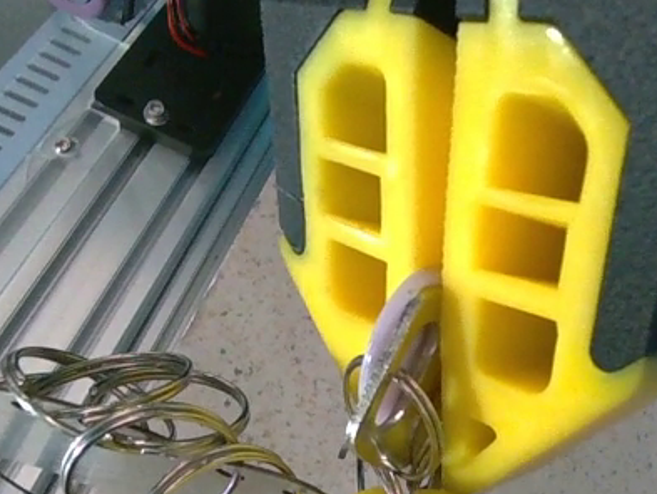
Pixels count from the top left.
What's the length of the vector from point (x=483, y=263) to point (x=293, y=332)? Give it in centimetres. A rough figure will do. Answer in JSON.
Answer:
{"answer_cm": 28}
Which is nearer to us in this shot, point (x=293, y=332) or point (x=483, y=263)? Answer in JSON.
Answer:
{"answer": "point (x=483, y=263)"}
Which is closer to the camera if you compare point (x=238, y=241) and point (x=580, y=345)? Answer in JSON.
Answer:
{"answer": "point (x=580, y=345)"}
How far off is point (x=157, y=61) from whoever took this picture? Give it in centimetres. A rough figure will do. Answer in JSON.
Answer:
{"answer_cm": 39}
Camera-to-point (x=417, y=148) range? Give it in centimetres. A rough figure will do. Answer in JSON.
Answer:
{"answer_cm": 8}
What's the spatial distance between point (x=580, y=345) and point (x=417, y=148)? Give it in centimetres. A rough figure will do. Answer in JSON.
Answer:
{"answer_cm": 3}
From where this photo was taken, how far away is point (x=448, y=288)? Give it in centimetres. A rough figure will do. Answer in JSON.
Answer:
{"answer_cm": 8}
